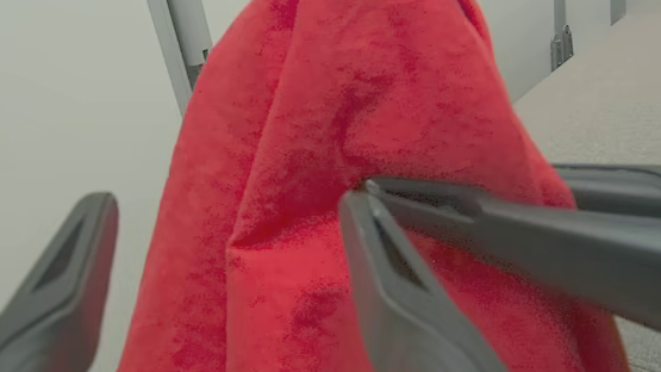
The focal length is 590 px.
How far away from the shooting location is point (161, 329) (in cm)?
14.9

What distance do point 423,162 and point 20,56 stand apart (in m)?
0.506

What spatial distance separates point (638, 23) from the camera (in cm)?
91.7

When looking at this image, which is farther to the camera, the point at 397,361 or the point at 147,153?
the point at 147,153

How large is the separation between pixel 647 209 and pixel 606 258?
19mm

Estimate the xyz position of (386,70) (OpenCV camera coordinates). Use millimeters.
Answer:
(13, -28, 142)

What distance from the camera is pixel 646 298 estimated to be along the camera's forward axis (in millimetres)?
127

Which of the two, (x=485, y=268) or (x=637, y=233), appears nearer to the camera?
(x=637, y=233)

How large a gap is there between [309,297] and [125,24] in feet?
1.817

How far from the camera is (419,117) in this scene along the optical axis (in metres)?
0.142

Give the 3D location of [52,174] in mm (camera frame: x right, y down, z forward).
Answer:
(-283, -12, 562)

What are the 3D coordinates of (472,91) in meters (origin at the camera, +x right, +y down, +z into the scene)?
(0.032, -0.022, 0.139)

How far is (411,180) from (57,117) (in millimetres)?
512

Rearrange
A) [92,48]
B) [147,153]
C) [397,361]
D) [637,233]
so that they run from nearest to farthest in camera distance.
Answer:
1. [397,361]
2. [637,233]
3. [92,48]
4. [147,153]

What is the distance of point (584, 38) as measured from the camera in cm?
149.6

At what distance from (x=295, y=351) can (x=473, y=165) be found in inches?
2.34

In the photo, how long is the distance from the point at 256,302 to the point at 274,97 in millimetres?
52

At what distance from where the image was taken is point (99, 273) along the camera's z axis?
8.7 cm

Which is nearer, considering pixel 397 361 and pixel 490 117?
pixel 397 361

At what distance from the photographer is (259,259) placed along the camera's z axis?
0.471ft

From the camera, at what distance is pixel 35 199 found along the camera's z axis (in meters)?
0.552

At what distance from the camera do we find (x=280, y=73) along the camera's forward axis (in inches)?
6.03

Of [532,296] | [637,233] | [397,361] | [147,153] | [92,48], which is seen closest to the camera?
[397,361]
